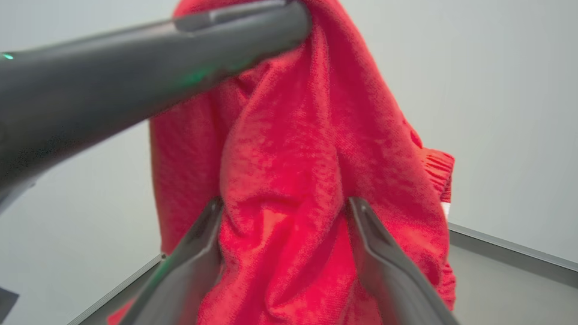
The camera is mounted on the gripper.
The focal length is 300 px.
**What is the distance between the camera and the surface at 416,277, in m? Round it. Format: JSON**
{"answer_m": 0.07}

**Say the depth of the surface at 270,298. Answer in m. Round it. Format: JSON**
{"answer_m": 0.10}

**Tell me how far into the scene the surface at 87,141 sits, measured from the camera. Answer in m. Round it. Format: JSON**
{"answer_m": 0.07}

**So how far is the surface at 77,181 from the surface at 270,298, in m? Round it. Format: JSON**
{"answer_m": 0.51}

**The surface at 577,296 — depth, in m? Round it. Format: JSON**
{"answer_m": 0.59}

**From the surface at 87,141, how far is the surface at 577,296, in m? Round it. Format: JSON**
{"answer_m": 0.87}

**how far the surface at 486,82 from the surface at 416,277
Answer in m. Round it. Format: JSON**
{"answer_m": 0.57}

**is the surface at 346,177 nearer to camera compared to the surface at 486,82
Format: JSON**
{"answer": true}

